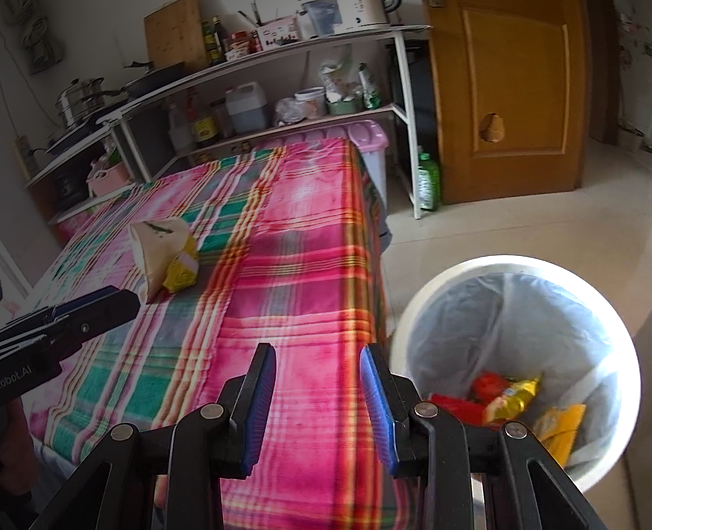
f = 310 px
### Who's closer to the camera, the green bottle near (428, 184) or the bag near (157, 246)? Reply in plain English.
From the camera's viewpoint, the closer of the green bottle near (428, 184) and the bag near (157, 246) is the bag.

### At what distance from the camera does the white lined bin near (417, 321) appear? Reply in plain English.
Seen from the camera, the white lined bin near (417, 321) lies at a depth of 25.2 cm.

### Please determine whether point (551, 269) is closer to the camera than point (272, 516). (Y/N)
N

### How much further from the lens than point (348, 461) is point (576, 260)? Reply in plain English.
The front-to-back separation from point (348, 461) back to point (576, 260) is 68.7 cm.

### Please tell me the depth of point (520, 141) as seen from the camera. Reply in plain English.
From the viewpoint of this photo, point (520, 141) is 98.4 cm away.

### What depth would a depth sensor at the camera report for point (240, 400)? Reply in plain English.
Relative to the camera, point (240, 400) sits at a depth of 8.1 cm.

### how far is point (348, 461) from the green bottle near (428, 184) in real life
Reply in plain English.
Going straight from the green bottle near (428, 184) to point (348, 461) covers 109.4 cm.

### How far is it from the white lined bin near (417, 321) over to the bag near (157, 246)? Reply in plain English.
The bag near (157, 246) lies at a distance from the white lined bin near (417, 321) of about 24.8 cm.

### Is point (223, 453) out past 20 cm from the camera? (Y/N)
N

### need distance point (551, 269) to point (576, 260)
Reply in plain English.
From point (551, 269) to point (576, 260) it is 87.6 cm.

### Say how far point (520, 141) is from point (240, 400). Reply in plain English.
Measured in 3D, the distance from point (520, 141) to point (240, 400) is 133.5 cm.

